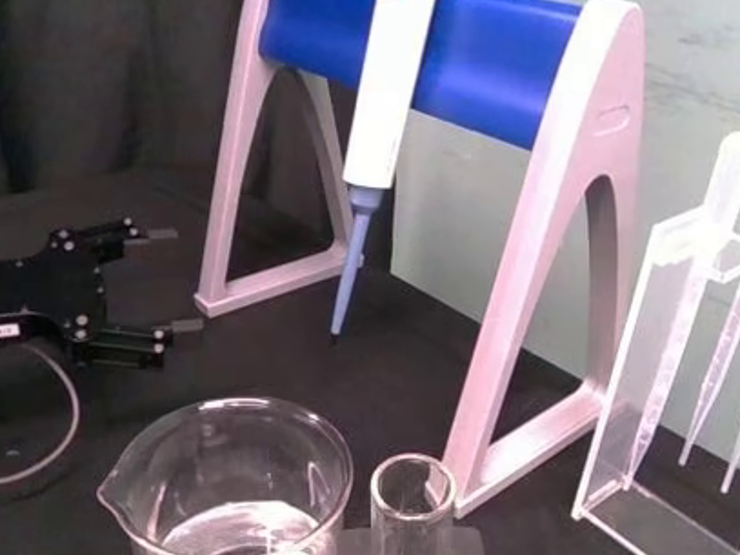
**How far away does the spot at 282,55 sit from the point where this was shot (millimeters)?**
513 millimeters

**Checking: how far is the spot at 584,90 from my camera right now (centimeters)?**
33.0 centimeters

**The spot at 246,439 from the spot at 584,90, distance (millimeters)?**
220 millimeters

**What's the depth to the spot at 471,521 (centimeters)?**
41.4 centimeters

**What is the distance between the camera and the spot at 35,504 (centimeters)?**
40.6 centimeters

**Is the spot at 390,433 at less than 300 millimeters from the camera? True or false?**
false

